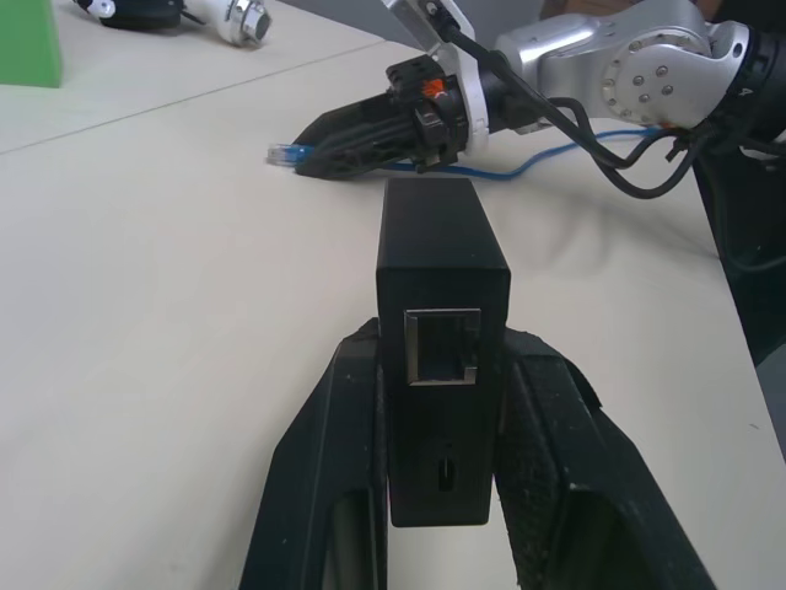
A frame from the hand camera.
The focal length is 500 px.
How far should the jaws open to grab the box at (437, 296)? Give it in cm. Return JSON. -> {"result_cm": 1.8}
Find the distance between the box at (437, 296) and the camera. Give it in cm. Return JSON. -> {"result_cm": 7.3}
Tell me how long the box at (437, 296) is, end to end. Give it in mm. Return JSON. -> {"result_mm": 71}
